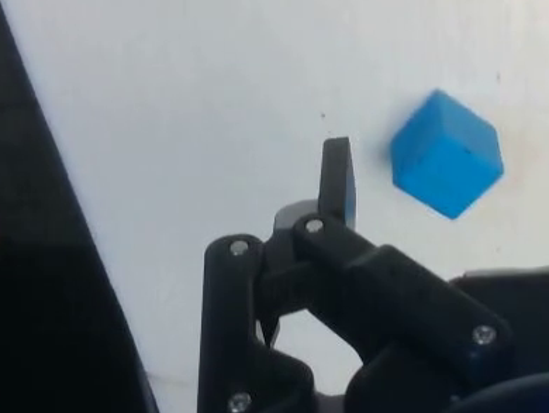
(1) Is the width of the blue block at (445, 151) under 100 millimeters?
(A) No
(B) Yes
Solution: (B)
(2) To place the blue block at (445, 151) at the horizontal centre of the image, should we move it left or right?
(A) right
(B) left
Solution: (B)
